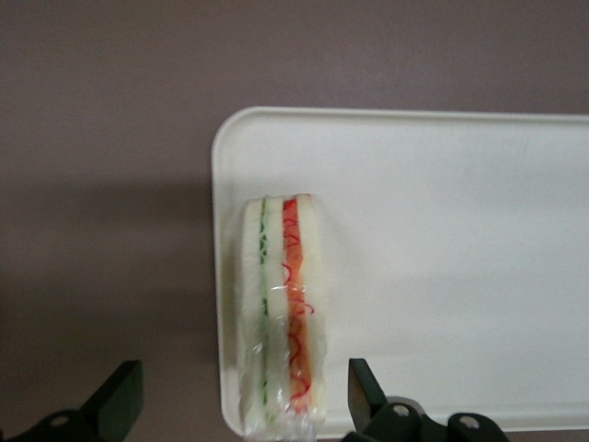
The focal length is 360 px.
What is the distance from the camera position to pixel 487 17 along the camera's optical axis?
24.8 centimetres

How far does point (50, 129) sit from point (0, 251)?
99 millimetres

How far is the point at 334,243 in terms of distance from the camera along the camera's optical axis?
27.2 cm

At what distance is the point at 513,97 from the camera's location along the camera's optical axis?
0.26 m

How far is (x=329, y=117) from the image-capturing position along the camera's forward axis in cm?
25.3

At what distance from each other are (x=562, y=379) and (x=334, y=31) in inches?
13.66

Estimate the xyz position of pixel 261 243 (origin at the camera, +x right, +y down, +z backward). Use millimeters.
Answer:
(-23, 12, -233)

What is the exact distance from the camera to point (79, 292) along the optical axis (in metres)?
0.27

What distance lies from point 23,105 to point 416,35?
273 mm

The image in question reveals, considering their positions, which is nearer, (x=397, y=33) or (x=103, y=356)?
(x=397, y=33)

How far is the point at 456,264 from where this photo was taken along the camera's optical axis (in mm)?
283

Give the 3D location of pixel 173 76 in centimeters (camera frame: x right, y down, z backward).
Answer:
(-8.4, -10.2, -24.3)

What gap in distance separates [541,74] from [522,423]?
0.29m

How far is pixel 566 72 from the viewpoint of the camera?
25.8cm

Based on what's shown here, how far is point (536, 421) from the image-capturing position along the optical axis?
319 mm

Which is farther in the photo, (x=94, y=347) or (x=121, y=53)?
(x=94, y=347)

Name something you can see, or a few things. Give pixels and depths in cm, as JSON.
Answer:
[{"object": "sandwich", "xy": [281, 304], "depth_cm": 21.1}, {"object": "cream tray", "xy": [442, 258], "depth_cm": 28.1}]

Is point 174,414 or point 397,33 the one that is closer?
point 397,33
